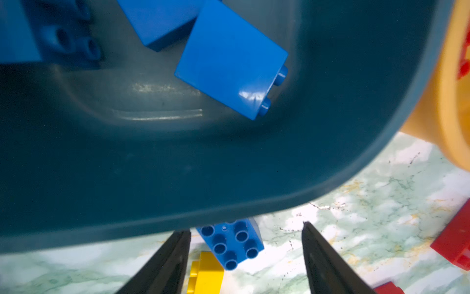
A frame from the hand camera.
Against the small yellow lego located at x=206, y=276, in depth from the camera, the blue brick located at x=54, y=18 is closer.
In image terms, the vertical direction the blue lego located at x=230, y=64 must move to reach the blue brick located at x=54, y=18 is up.
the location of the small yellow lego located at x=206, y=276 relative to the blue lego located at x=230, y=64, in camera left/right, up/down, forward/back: 22 millimetres to the left, 126 millimetres down and 51 millimetres forward
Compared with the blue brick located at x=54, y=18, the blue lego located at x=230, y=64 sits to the right in the photo.
